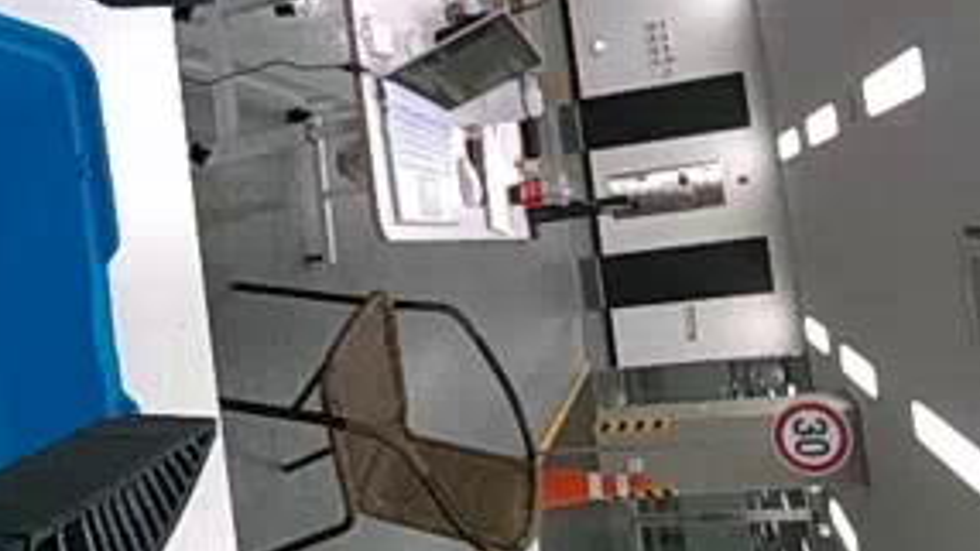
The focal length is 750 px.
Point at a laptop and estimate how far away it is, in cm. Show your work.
Location: (474, 63)
Edges: (395, 201), (490, 15)
Apparent span = √((490 − 395)² + (201 − 15)²) = 209 px
True span ≈ 34.0 cm
Depth = focal length × true span ÷ apparent span = 750 × 34.0 ÷ 209 = 122.0 cm
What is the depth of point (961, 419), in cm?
464.0
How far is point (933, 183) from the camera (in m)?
4.613
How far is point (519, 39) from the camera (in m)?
1.341
